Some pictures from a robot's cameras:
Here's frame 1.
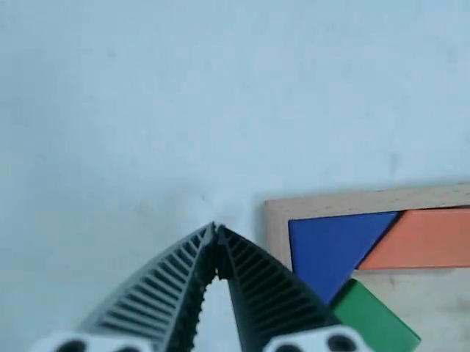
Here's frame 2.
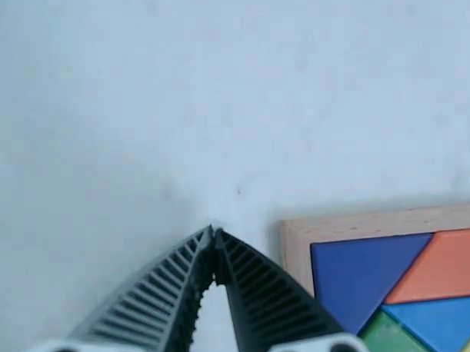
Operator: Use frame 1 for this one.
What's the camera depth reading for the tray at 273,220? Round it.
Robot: approx. 16 cm
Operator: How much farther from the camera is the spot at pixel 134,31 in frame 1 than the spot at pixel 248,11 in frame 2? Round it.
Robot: 2 cm
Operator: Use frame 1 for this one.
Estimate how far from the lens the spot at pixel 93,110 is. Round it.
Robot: approx. 17 cm
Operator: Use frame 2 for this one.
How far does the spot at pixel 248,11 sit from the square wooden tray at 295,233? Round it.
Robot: approx. 10 cm
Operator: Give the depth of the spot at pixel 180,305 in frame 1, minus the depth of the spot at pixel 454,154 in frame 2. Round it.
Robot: -6 cm
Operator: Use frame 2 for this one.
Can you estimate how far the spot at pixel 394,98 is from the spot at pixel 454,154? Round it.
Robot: approx. 3 cm
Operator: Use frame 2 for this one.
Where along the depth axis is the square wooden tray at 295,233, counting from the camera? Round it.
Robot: approx. 14 cm
